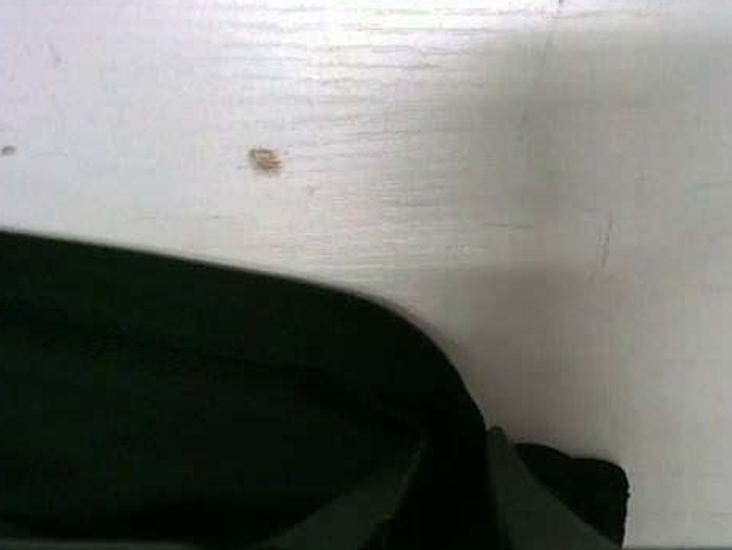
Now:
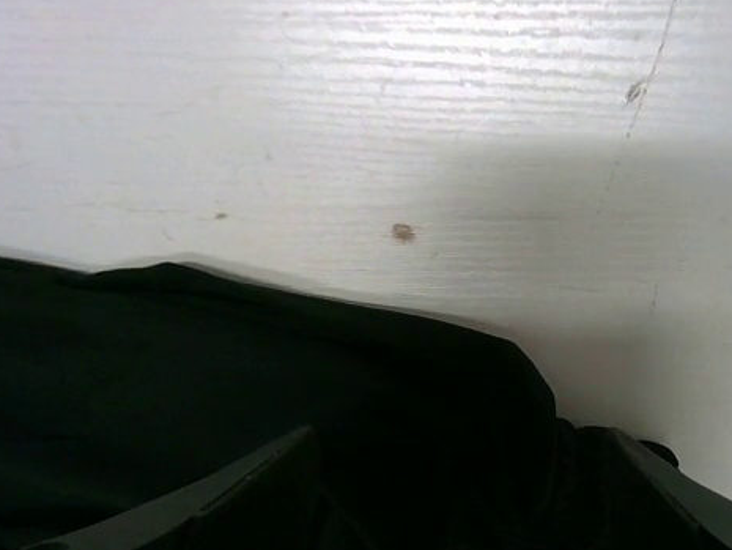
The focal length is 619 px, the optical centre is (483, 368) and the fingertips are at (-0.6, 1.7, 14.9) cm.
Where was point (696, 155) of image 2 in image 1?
[656, 30]
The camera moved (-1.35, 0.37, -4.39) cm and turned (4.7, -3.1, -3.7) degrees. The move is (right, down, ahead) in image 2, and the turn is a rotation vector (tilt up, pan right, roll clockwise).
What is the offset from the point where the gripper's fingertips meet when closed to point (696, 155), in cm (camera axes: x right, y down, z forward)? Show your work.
In image 1: (656, 30)
Lens distortion: small
With the camera's turn undone = (656, 30) rotated by (-4.7, 3.1, 3.7) degrees = (705, 101)
Shift in y = 101 − 155 = -54 px
Pixels from centre = 101 − 368 = -267 px
Depth = (focal length × move down − pixels from centre × move ahead) / shift = (619 × 0.37 − (-267) × (-4.39)) / (-54) = (229.03 − 1172.13) / (-54) = -943.1 / (-54) = 17.5 cm
Right of the camera = (x − centre x) × depth / focal length = (696 − 483) × 17.5 / 619 = 6.0 cm
Down from the camera = (y − centre y) × depth / focal length = (155 − 368) × 17.5 / 619 = -6.0 cm
Offset = (right, down, depth) − fingertips = (6.0, -6.0, 17.5) − (-0.6, 1.7, 14.9) = (6.6, -7.7, 2.6) cm
Between the fingers? no
